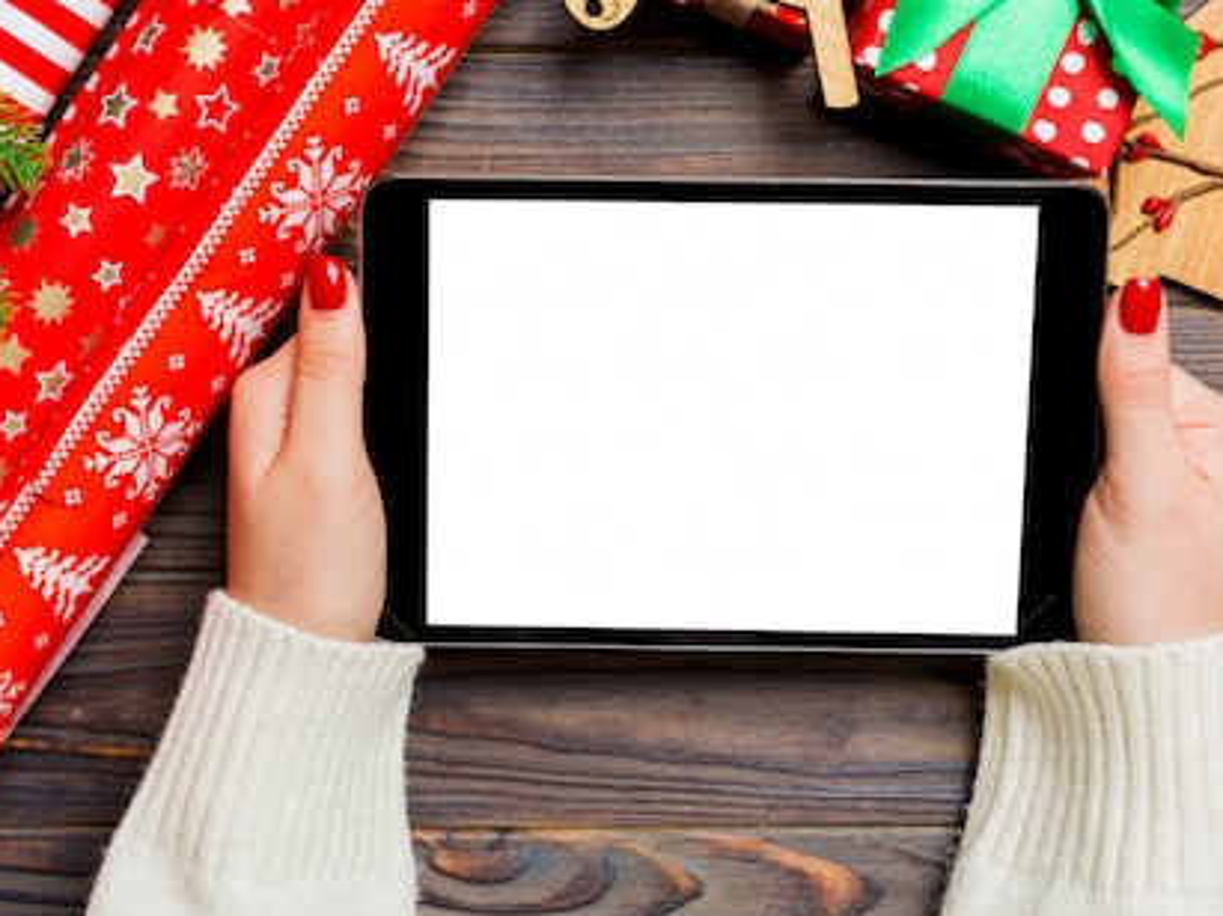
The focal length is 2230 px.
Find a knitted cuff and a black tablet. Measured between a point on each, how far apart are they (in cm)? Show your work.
Knitted cuff: at (1126, 768), depth ≈ 61.8 cm
Black tablet: at (730, 411), depth ≈ 61.5 cm
Gap across the image ≈ 14.8 cm
Depth gap = 61.8 - 61.5 = 0.3 cm
Total distance = sqrt(gap across the image^2 + depth gap^2) = sqrt(14.8^2 + 0.3^2) = 14.8 cm
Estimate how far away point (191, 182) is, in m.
0.60
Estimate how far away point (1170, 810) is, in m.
0.61
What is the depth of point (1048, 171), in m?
0.62
